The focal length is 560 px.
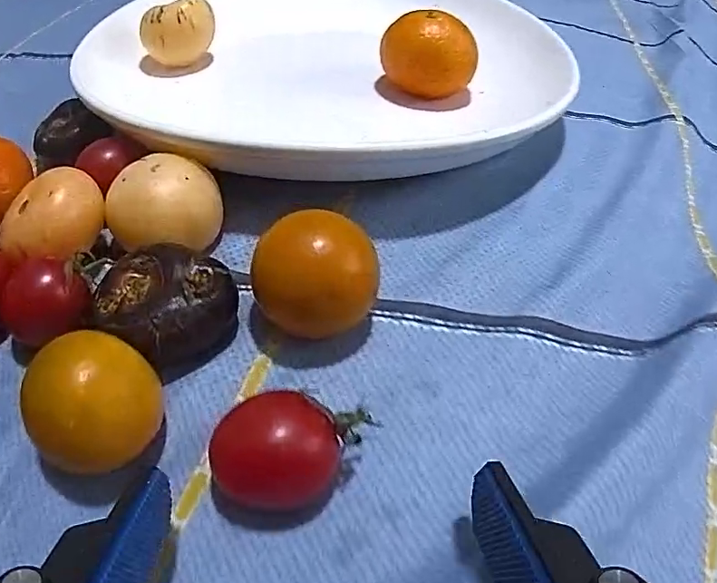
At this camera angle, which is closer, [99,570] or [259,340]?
[99,570]

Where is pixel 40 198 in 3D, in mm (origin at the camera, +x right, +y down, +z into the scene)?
(-110, -34, 170)

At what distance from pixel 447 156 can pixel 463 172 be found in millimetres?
43

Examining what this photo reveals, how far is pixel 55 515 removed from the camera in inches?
4.92

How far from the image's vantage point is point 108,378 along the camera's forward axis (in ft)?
0.400

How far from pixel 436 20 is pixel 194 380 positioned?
195mm

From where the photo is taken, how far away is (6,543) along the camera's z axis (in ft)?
0.383

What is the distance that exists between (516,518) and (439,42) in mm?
212

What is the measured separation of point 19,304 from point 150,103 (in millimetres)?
138

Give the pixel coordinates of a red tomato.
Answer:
(276, 449)

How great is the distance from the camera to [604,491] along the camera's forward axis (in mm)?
126

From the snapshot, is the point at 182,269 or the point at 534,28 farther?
the point at 534,28

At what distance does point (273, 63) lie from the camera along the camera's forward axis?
289 millimetres

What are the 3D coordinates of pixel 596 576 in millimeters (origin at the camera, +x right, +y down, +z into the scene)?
(38, 44, 74)

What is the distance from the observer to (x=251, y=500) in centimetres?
12.2

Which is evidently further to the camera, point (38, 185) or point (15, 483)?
point (38, 185)

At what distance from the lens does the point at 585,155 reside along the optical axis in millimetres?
249

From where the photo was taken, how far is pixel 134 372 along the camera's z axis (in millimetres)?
128
